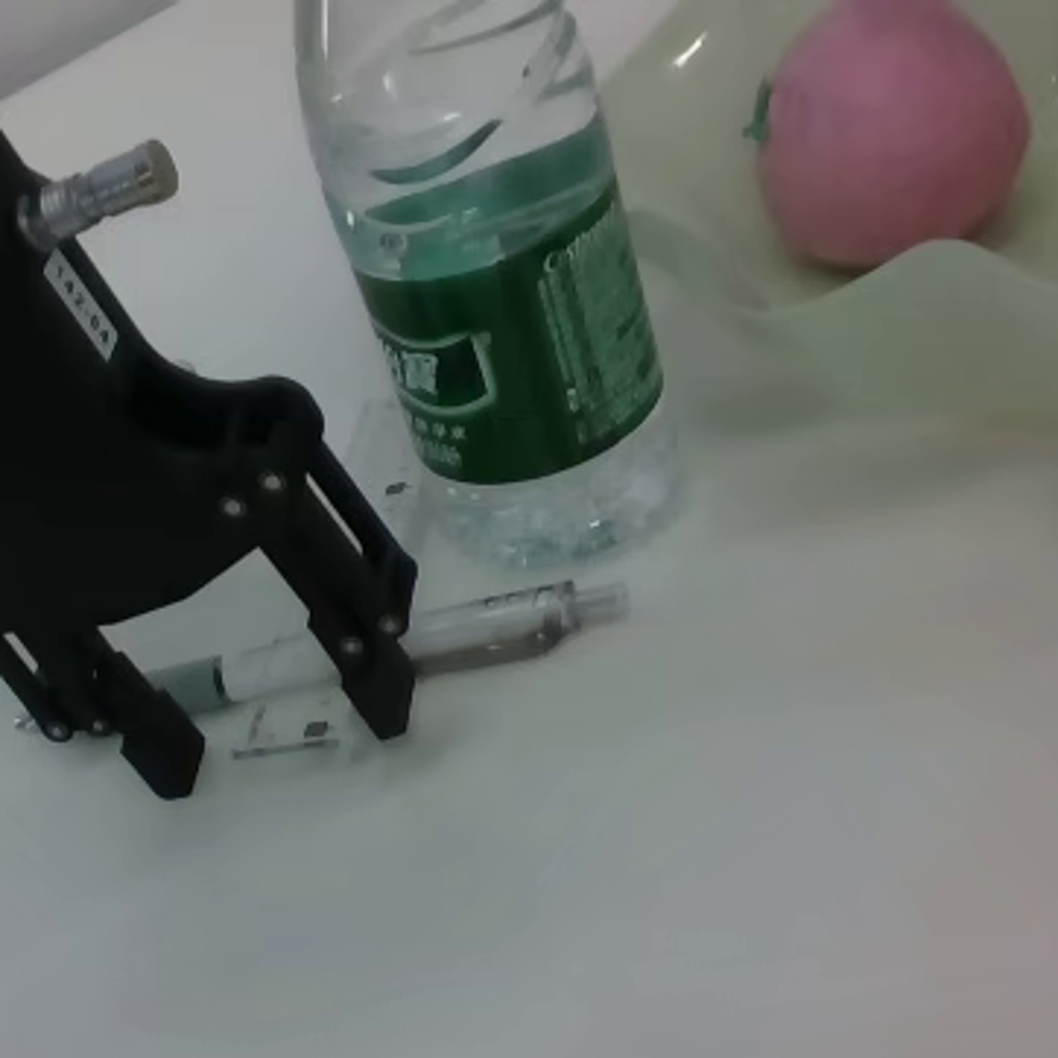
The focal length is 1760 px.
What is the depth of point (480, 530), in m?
0.42
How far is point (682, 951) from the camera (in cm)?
32.3
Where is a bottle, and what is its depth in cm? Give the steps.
Location: (454, 124)
Edges: (364, 297), (626, 236)
Apparent span = √((626 − 364)² + (297 − 236)²) = 269 px
True span ≈ 5.6 cm
Depth = focal length × true span ÷ apparent span = 1760 × 5.6 ÷ 269 = 36.6 cm
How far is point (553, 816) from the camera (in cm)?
35.9
